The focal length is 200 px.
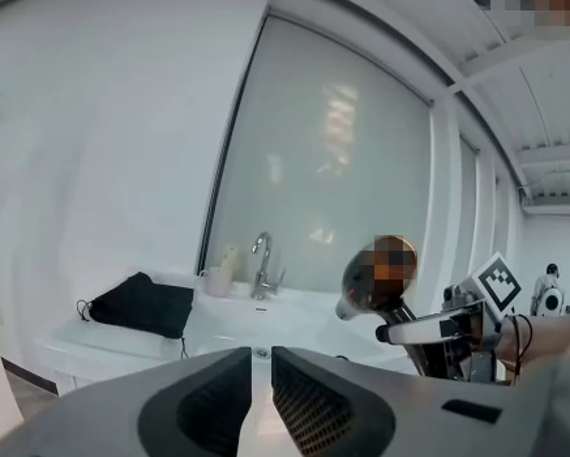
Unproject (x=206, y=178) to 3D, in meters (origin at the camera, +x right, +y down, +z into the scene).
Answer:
(-0.295, -0.198, 0.714)

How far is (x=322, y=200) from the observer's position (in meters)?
1.056

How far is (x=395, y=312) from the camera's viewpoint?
238 millimetres

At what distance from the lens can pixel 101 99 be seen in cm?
55.1

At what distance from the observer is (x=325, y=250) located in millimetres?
1051

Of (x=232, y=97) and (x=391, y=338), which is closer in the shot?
(x=391, y=338)

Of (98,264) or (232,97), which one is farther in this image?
(232,97)

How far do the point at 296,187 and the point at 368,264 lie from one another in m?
0.797

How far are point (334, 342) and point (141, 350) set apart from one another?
0.637 metres

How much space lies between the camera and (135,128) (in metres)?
0.610

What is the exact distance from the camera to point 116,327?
0.297m

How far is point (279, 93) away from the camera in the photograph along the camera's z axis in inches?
39.07

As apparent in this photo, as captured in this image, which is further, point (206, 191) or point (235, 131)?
point (235, 131)

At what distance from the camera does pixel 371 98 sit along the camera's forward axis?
4.119 ft

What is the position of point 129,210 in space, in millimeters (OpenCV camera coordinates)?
(-567, -80, 601)

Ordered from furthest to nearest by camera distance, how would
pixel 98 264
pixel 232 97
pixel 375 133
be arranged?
1. pixel 375 133
2. pixel 232 97
3. pixel 98 264

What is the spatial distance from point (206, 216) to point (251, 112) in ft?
1.922

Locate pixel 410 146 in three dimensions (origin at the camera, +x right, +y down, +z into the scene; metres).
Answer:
(0.967, -0.640, 1.389)

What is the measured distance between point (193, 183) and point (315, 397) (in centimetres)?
76.6

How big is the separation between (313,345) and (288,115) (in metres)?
1.105

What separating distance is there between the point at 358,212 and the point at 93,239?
129.7 centimetres

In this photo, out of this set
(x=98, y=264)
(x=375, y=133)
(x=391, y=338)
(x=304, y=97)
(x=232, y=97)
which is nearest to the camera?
(x=391, y=338)

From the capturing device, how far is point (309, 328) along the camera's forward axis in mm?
734
